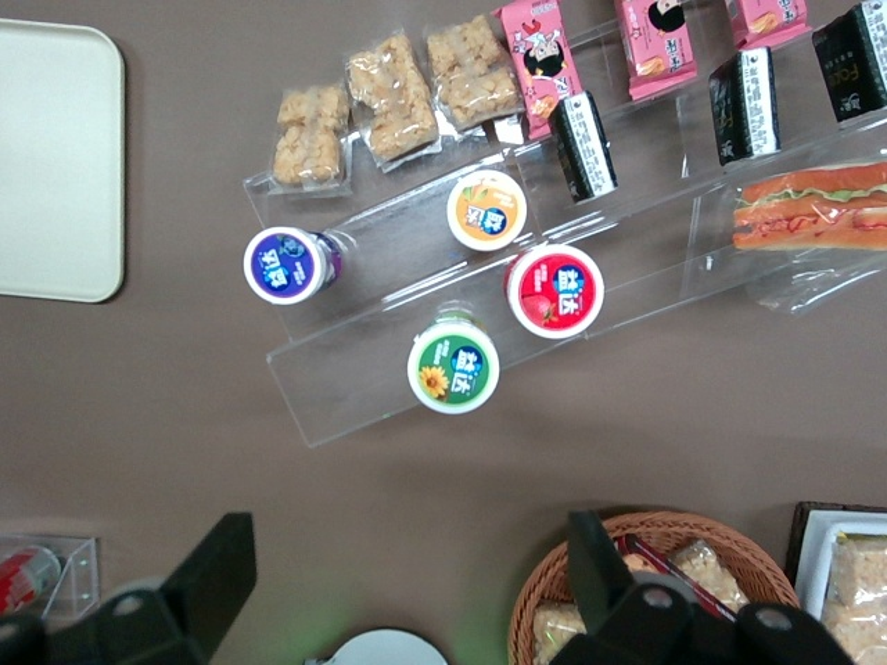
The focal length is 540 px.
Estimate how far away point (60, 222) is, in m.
0.541
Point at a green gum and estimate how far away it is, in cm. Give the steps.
Pixel: (453, 369)
Edge pixels: (419, 401), (486, 334)
Apparent size = sqrt((486 - 419)^2 + (401 - 334)^2) = 95 px
Real size ≈ 5.7 cm
Distance = focal length * real size / apparent size = 540 * 5.7 / 95 = 32.4 cm
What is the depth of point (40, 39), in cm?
51.9
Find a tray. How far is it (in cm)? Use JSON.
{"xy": [56, 166], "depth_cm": 53.5}
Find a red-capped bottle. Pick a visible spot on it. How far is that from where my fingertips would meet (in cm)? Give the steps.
Where the fingertips would meet: pixel (416, 516), depth ≈ 15.5 cm
Red-capped bottle: pixel (555, 291), depth ≈ 30.9 cm
Forward = object depth - fingertip depth = 30.9 - 15.5 = 15.4 cm
Right of the fingertips ≈ 7.1 cm
Down from the fingertips ≈ -7.7 cm
Total distance = sqrt(forward^2 + right^2 + down^2) = sqrt(15.4^2 + 7.1^2 + (-7.7)^2) = 18.6 cm
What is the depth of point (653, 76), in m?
0.452
